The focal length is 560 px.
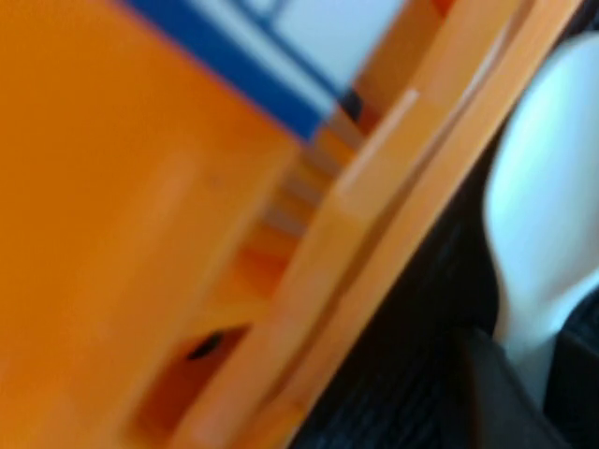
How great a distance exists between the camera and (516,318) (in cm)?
11.6

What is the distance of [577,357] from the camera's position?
0.334ft

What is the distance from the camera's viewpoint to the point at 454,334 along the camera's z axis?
0.109 meters

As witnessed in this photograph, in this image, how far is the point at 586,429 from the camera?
99mm

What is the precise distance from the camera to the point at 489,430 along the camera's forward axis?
7.7cm

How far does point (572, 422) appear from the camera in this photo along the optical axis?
10.3 centimetres

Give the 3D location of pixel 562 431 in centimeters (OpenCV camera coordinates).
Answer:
(5.0, 3.7, 10.6)

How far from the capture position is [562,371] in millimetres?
107

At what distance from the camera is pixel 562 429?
0.349 ft

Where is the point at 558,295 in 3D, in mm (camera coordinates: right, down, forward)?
(53, 13, 116)

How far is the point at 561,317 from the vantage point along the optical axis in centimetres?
11.6

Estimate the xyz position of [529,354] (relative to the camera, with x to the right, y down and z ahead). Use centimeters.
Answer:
(4.7, 2.5, 11.6)
